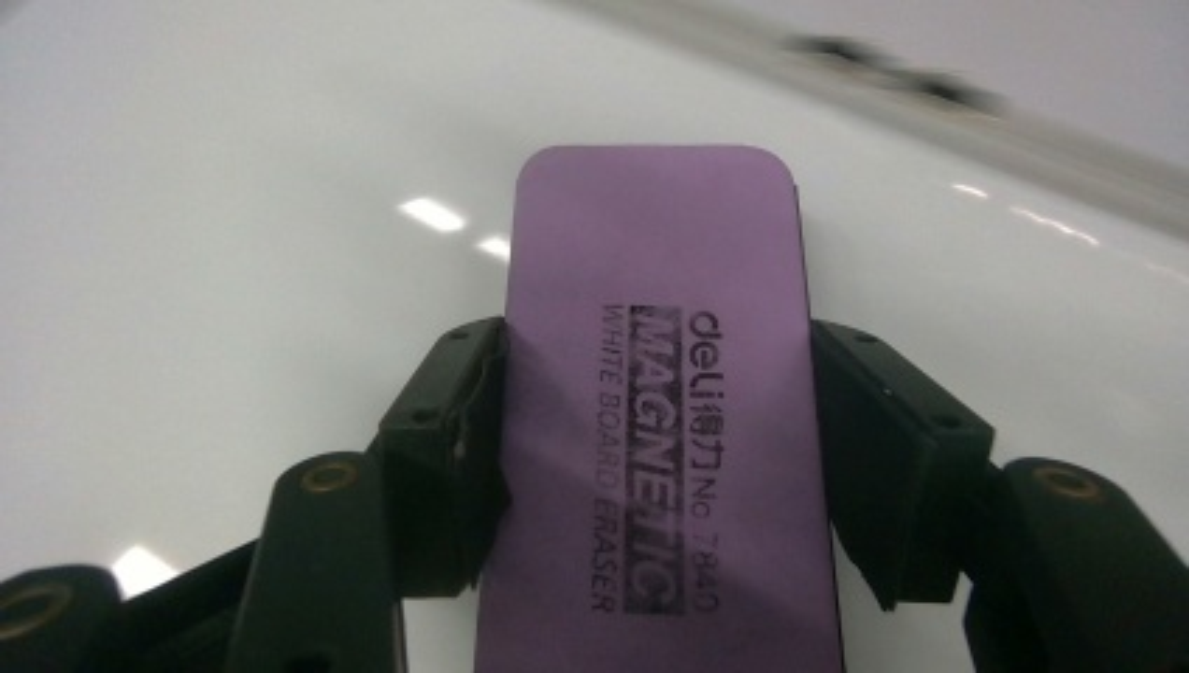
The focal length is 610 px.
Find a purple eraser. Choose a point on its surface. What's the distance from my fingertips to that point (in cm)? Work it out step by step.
Where the fingertips would meet: pixel (641, 371), depth ≈ 11.2 cm
Purple eraser: pixel (657, 570), depth ≈ 8.0 cm
Forward = object depth - fingertip depth = 8.0 - 11.2 = -3.2 cm
Right of the fingertips ≈ 0.0 cm
Down from the fingertips ≈ 2.4 cm
Distance = √(forward² + right² + down²) = √((-3.2)² + 0.0² + 2.4²) = 4.0 cm
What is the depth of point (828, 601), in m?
0.078
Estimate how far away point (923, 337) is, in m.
0.128
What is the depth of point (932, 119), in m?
0.145
